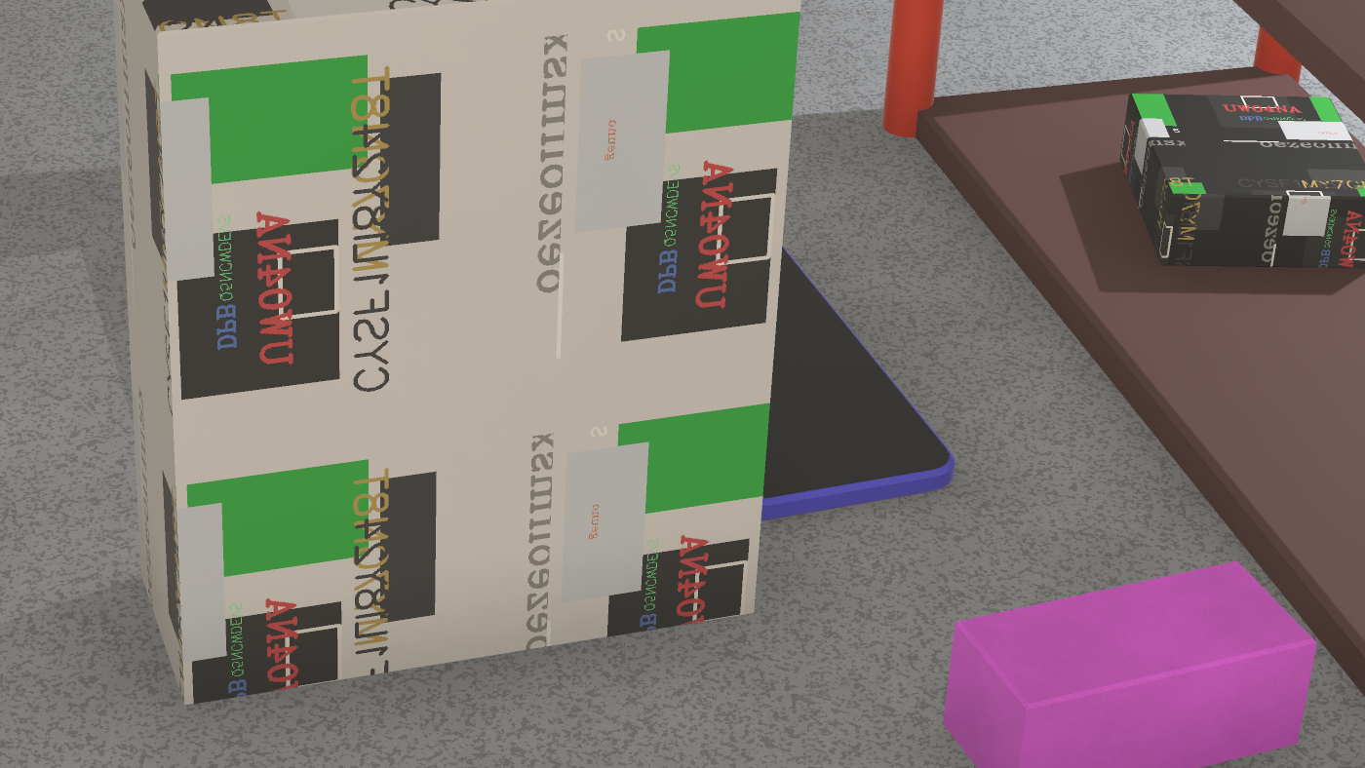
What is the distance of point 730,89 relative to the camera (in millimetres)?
814

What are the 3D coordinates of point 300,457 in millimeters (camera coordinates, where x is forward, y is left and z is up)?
(829, 102, -20)

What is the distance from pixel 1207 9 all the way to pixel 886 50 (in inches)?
5.79

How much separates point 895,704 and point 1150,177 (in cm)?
29.1

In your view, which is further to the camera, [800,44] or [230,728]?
[800,44]

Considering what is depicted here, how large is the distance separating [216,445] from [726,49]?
0.170m

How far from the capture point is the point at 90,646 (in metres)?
0.881

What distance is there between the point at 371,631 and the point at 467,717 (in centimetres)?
3.6

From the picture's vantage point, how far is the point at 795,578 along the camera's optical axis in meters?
0.927

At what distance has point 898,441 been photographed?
979mm

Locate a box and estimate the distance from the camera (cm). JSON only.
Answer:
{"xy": [1245, 180], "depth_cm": 107.6}

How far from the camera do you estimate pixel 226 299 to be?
0.797 meters

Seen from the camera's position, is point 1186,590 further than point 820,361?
No

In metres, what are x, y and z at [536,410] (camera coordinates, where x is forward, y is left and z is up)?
(0.847, 0.040, -0.007)

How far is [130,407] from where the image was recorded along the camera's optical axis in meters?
0.989

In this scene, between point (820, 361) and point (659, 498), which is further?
point (820, 361)

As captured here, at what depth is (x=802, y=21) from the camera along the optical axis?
1262mm

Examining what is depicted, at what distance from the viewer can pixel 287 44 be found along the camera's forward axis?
0.765 m
